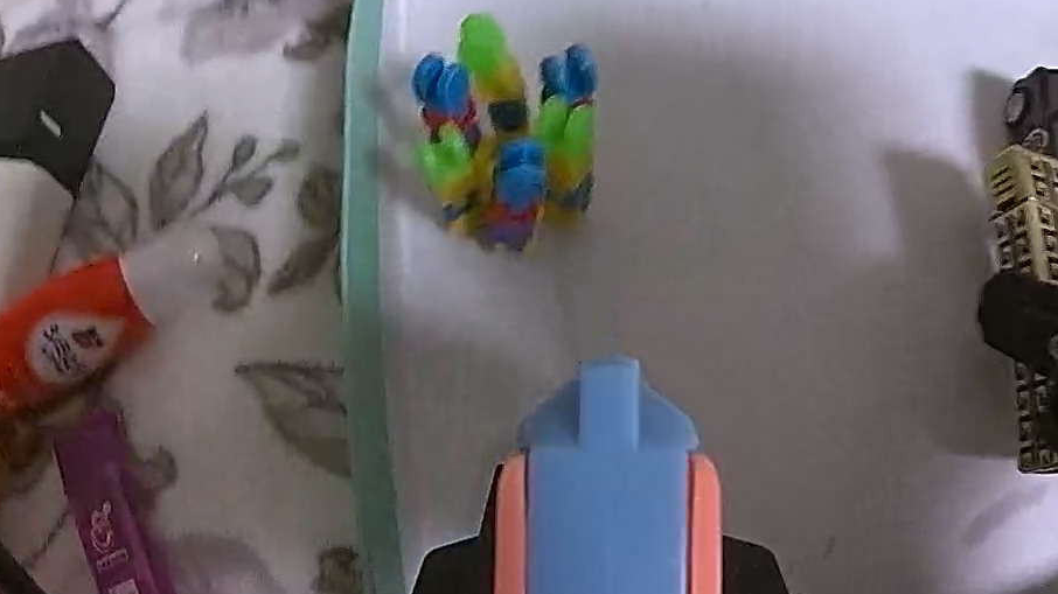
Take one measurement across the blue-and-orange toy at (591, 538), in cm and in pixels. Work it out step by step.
True size: about 2.4 cm
Endpoints: (493, 540), (722, 536)
Apparent size = sqrt((722 - 493)^2 + (540 - 536)^2) = 229 px
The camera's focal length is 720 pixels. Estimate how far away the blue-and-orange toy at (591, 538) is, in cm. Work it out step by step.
Distance from the camera = focal length * true size / apparent size = 720 * 2.4 / 229 = 7.5 cm
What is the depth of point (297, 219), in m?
0.171
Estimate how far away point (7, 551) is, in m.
0.123
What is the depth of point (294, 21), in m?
0.194
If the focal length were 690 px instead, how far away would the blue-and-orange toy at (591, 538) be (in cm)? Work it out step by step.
Distance from the camera = focal length * true size / apparent size = 690 * 2.4 / 229 = 7.2 cm
